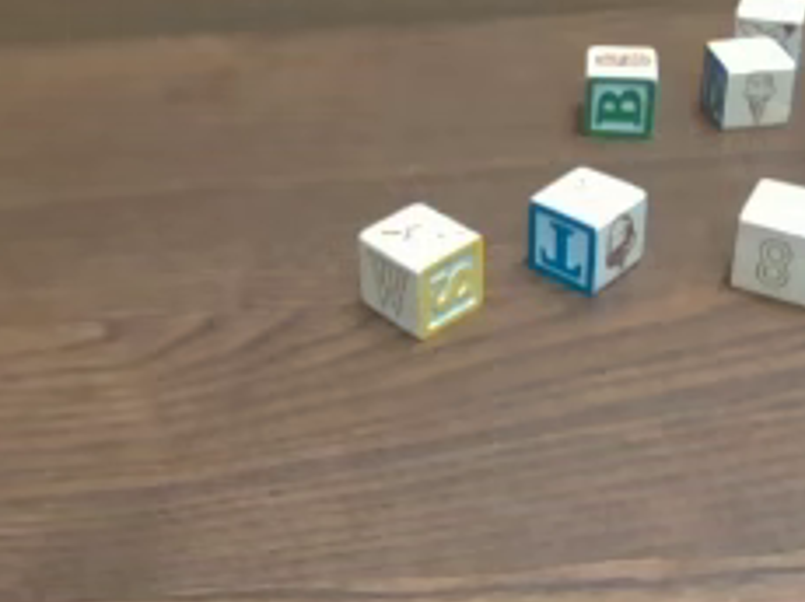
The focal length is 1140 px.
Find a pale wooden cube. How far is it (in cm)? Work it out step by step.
Position in the image: (789, 218)
Edge pixels: (776, 296), (801, 187)
Size in the image = √((801 − 776)² + (296 − 187)²) = 112 px
True size ≈ 3.9 cm
Depth = focal length × true size ÷ size in the image = 1140 × 3.9 ÷ 112 = 39.7 cm
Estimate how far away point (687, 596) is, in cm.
29.1
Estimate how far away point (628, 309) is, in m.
0.394
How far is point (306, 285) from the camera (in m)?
0.415
